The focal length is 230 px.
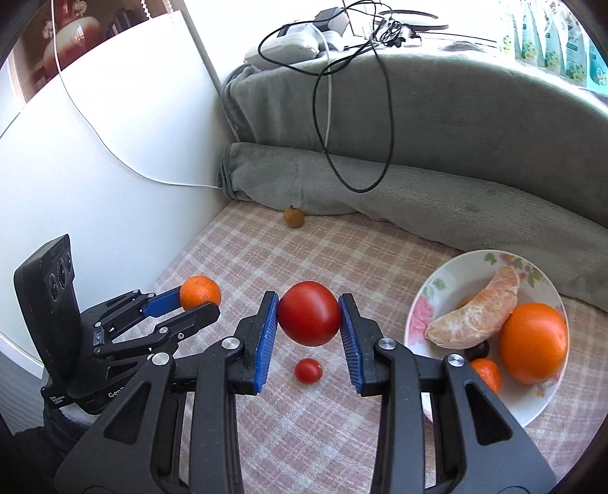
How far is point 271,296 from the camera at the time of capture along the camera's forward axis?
0.111m

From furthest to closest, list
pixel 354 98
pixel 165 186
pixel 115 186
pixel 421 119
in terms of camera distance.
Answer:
pixel 165 186 → pixel 115 186 → pixel 354 98 → pixel 421 119

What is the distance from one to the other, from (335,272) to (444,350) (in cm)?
14.7

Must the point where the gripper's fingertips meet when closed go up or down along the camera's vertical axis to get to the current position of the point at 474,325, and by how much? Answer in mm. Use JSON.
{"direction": "down", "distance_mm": 29}

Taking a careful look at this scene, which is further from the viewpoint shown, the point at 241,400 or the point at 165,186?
the point at 165,186

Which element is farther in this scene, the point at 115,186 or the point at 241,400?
the point at 115,186

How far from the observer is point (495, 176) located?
0.182m

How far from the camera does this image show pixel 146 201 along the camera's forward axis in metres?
0.316

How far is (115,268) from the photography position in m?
0.290

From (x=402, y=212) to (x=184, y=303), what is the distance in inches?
9.19

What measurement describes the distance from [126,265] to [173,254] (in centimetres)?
9.5

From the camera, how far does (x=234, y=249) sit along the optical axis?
341mm

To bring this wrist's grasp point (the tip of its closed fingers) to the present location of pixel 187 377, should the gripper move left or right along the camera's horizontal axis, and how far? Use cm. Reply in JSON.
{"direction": "left", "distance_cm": 4.1}

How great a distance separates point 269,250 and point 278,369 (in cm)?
15.9

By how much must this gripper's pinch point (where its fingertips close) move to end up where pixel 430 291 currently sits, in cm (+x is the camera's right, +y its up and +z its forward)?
(11.0, -0.9, 5.5)

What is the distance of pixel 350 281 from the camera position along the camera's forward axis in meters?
0.252

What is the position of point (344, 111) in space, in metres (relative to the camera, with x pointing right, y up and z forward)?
(0.047, 0.155, 0.249)

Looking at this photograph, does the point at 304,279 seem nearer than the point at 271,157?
Yes

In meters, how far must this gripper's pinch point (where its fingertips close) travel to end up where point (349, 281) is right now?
0.132

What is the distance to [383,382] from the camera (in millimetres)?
62

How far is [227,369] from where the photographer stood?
0.065 m

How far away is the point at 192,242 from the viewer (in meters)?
0.387

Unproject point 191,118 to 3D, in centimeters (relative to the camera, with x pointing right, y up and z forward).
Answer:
(-19.6, 20.8, 32.9)

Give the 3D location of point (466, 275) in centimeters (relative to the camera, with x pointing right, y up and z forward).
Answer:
(15.6, -3.4, 18.6)

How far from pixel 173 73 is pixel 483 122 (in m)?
0.434

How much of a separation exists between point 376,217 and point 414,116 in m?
0.134

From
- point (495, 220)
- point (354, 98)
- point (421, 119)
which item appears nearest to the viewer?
point (495, 220)
